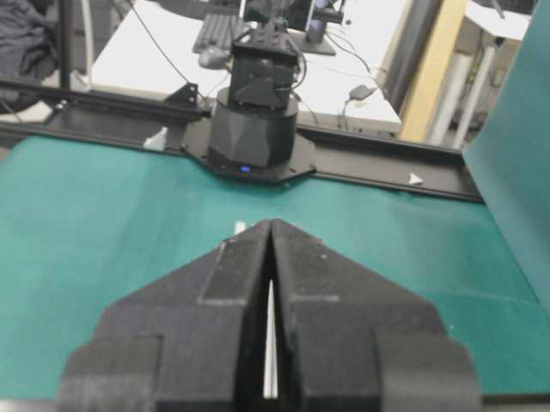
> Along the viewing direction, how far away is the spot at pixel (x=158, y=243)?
About 63.2 cm.
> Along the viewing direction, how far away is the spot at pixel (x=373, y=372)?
About 7.1 cm.
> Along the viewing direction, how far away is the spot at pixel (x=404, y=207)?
About 81.8 cm.
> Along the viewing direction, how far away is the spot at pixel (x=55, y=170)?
About 72.5 cm.
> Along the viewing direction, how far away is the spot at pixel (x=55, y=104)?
About 91.4 cm.
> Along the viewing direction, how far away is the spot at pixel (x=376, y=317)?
About 8.1 cm.
